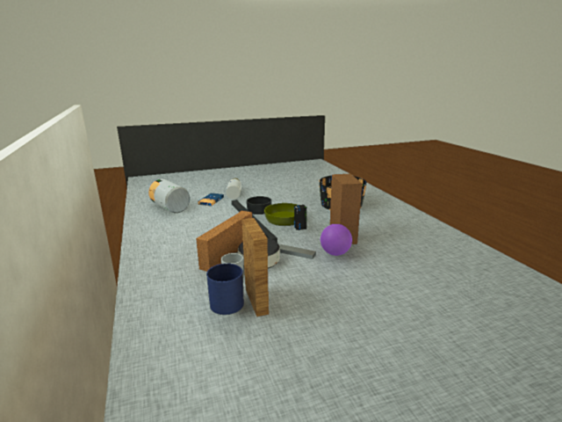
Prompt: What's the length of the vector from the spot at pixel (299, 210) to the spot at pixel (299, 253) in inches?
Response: roughly 5.6 inches

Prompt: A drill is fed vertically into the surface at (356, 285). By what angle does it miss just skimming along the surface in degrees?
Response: roughly 90°

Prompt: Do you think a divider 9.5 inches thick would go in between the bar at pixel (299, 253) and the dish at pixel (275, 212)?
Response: no

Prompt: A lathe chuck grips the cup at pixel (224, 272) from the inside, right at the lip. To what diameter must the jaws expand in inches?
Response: roughly 2.2 inches

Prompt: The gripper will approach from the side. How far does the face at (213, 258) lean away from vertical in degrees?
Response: roughly 0°

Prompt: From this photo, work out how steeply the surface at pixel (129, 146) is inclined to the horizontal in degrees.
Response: roughly 90°

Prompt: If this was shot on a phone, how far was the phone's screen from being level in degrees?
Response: roughly 68°

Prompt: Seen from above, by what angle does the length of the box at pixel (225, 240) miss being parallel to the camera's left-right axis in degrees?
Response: roughly 63°

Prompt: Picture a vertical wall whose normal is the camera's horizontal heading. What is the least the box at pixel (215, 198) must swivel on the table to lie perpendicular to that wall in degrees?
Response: roughly 19°

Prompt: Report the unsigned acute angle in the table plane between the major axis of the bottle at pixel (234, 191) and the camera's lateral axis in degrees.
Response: roughly 88°

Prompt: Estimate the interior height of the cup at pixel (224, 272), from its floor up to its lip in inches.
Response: roughly 2.2 inches

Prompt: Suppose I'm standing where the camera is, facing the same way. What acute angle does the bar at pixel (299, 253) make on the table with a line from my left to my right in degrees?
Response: roughly 24°

